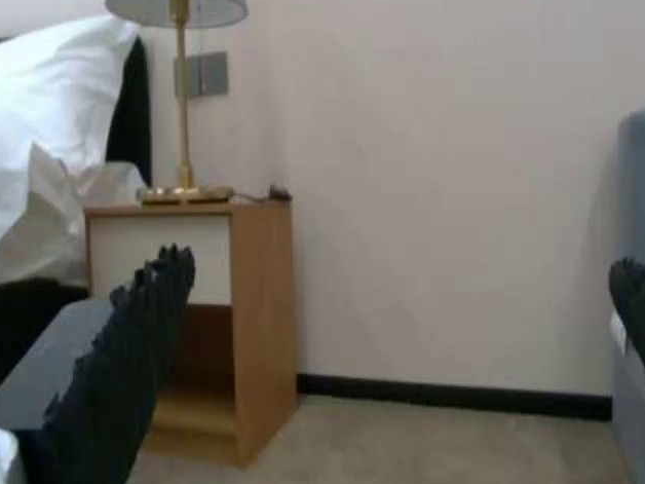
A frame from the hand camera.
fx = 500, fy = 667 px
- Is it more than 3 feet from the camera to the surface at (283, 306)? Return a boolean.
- true
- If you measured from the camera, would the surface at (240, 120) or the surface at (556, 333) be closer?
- the surface at (556, 333)
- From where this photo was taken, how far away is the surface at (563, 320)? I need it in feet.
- The camera is 4.0 feet from the surface at (563, 320).
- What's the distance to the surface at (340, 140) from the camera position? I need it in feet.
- It's 4.5 feet away.
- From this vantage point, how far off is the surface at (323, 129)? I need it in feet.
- Maybe 4.6 feet.
